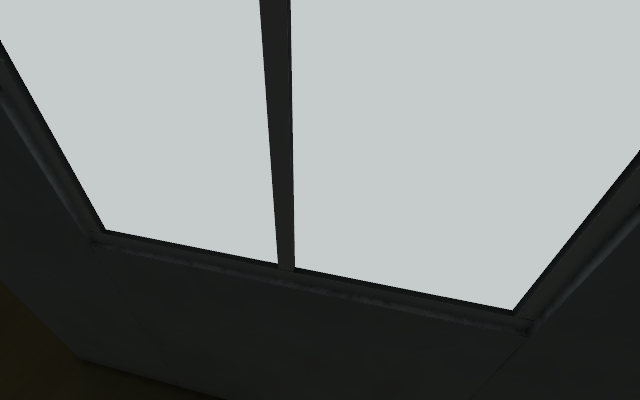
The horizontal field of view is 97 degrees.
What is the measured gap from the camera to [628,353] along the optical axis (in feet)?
2.211

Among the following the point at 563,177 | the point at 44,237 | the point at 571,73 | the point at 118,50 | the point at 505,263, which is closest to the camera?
the point at 571,73

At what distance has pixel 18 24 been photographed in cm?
55.4

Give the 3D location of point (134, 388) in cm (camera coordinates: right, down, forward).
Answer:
(-102.6, 104.2, 155.5)

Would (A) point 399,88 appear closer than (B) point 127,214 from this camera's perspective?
Yes

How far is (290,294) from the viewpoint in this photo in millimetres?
826

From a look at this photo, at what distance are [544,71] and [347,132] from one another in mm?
314

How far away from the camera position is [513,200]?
55.1 cm

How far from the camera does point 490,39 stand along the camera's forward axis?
412 mm

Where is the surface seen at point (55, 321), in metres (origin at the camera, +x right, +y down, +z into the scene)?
(-1.296, 0.595, 1.378)

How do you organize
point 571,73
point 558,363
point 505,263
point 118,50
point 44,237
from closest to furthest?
point 571,73 < point 118,50 < point 505,263 < point 558,363 < point 44,237

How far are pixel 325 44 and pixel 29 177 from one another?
87.4cm

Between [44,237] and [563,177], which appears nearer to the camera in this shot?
[563,177]

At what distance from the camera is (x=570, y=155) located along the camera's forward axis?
1.579ft

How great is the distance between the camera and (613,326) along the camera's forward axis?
63.4 cm

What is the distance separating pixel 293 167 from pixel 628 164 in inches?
23.29

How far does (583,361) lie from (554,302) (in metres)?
0.241

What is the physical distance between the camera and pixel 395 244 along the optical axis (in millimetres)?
681

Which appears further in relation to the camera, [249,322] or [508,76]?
[249,322]

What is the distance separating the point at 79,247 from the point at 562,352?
4.739ft

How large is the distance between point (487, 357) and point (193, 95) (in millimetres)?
1013

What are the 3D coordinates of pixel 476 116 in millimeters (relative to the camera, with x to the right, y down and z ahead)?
(265, -142, 477)

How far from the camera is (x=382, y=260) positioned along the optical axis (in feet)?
2.368
